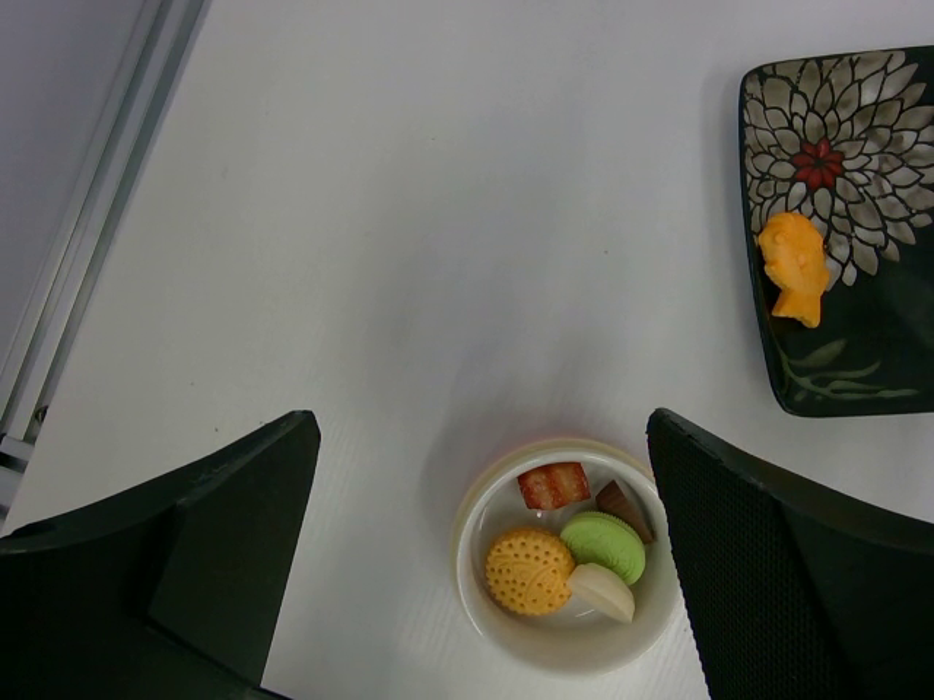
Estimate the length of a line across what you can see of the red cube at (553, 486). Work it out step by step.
Physical size ≈ 3.4 cm
Opposite edges: (522, 494), (587, 478)
Size in pixels = √((587 - 522)² + (494 - 478)²) = 67 px
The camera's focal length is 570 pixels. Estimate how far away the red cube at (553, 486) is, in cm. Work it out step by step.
Depth = focal length × physical size / size in pixels = 570 × 3.4 / 67 = 28.9 cm
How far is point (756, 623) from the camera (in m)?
0.089
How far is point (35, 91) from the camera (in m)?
0.332
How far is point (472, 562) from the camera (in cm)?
28.4
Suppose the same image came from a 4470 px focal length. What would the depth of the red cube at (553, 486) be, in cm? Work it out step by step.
Depth = focal length × physical size / size in pixels = 4470 × 3.4 / 67 = 226.8 cm
